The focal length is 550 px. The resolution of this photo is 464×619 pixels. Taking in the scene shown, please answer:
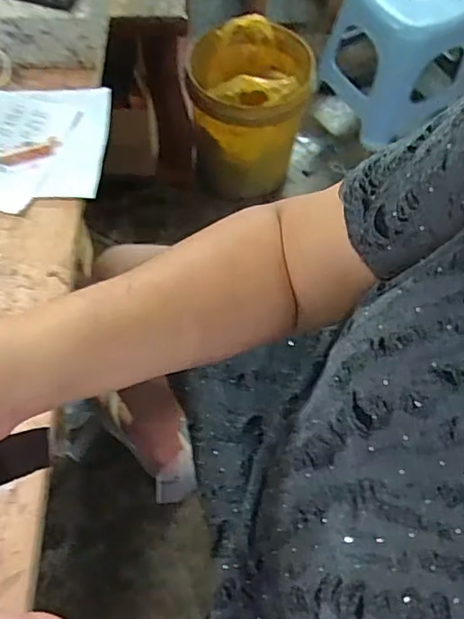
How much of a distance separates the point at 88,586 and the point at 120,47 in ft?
3.146

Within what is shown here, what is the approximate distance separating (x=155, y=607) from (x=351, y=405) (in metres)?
0.841

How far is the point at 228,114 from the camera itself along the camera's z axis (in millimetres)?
1165

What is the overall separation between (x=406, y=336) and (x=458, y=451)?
0.183 feet

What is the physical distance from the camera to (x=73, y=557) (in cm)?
96.3

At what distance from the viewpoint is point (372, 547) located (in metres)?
0.268

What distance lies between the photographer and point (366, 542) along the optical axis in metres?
0.274

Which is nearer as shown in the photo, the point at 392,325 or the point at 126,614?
the point at 392,325

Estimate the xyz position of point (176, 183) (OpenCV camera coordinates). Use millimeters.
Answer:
(-132, -290, 1310)

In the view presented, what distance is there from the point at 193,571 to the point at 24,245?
0.757m

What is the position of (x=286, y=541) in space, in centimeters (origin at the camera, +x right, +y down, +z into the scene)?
(3.6, 15.8, 35.8)

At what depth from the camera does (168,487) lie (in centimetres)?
99.7

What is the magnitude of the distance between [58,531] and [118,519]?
0.111 meters

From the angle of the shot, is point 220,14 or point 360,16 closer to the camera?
point 360,16

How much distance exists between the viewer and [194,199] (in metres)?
1.349

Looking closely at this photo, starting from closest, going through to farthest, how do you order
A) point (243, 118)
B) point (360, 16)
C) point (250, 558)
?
point (250, 558)
point (243, 118)
point (360, 16)

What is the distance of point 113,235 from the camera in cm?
133.3

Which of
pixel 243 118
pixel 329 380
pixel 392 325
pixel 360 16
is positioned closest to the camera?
pixel 392 325

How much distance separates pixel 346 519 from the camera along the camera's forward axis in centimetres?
30.0

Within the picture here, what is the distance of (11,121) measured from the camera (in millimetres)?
521

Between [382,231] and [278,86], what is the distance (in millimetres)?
933

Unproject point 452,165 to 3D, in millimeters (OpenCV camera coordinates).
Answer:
(104, -66, 268)
